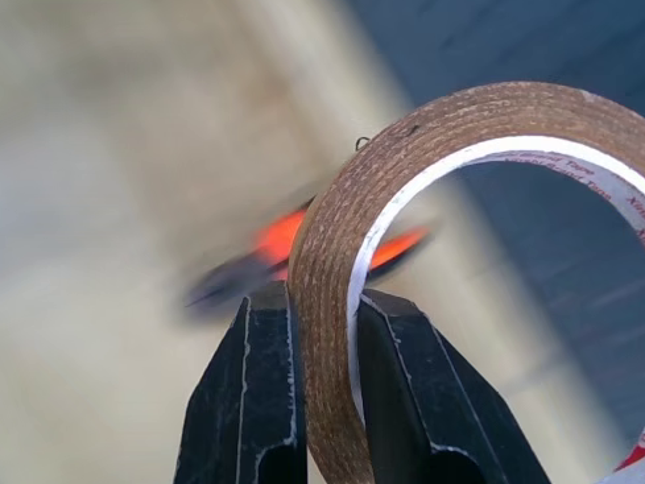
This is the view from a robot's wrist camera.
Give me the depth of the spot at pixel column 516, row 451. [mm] The spot at pixel column 516, row 451 sits about 64 mm away.
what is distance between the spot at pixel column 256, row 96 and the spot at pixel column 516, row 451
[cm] About 25.4 cm, straight-line.
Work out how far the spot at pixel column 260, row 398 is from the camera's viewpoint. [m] Estimated at 0.064 m.
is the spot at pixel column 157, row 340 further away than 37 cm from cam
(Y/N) N
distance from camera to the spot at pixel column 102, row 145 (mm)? About 228 mm from the camera.
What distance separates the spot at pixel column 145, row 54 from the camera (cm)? Its depth is about 25.4 cm.
